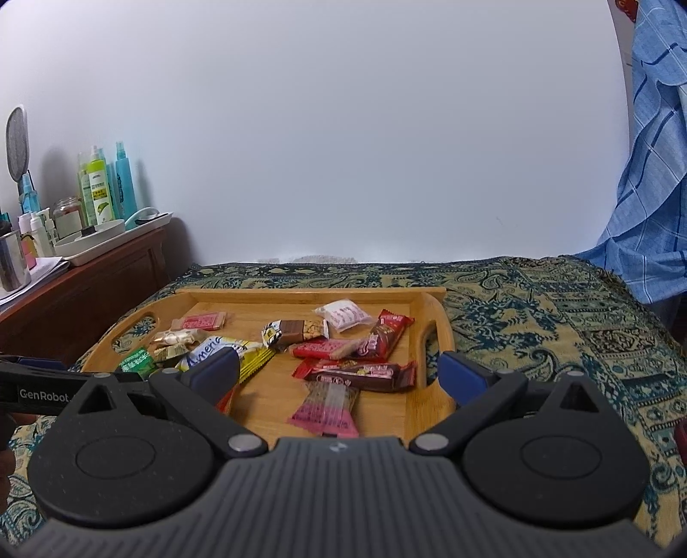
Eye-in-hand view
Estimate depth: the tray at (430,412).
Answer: 0.189 m
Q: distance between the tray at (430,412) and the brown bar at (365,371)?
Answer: 0.063 m
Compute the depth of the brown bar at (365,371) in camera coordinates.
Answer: 0.237 m
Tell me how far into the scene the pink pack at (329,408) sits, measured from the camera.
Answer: 0.196 m
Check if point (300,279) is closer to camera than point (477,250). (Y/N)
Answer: Y
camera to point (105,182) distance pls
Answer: 0.542 m
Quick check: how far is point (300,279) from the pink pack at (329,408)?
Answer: 0.314 m
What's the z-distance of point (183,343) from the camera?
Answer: 0.316 m
